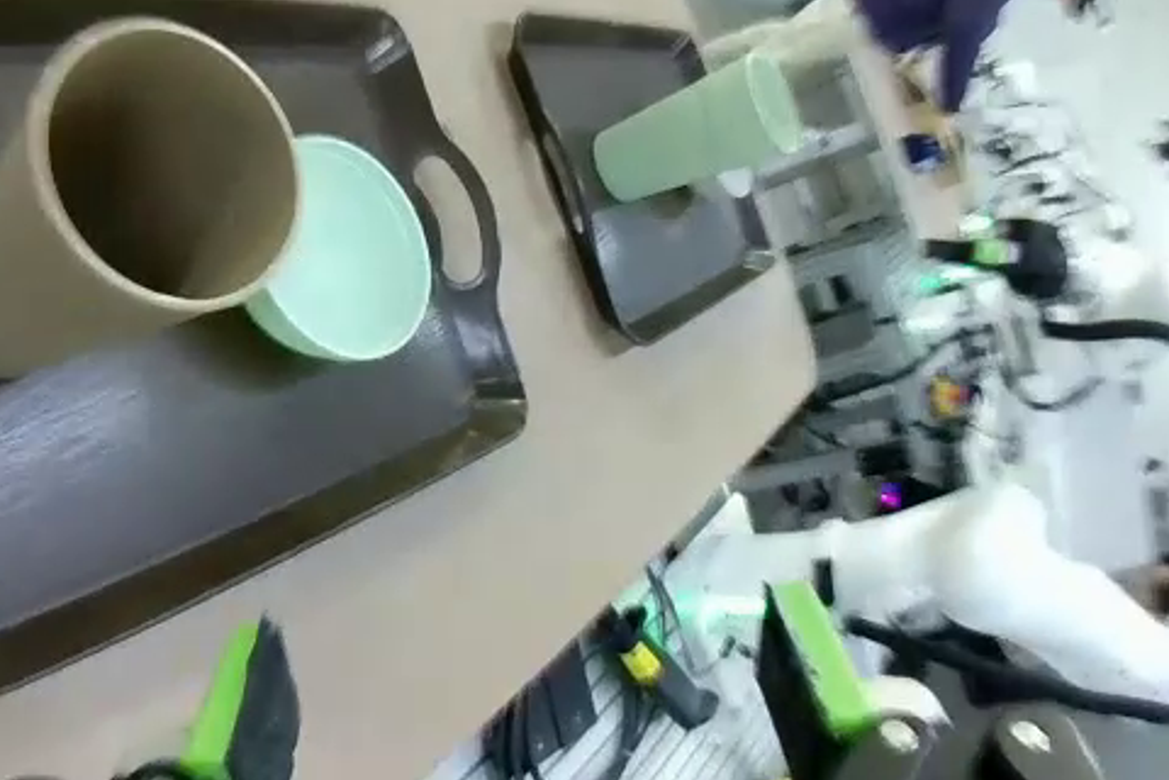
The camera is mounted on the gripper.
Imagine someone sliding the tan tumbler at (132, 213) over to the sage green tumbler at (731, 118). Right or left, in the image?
right

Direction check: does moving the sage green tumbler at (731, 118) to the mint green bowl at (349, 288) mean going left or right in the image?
left

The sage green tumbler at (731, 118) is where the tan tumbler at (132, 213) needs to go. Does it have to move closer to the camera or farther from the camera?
farther

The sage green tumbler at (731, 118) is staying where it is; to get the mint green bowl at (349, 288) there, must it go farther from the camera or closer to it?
farther

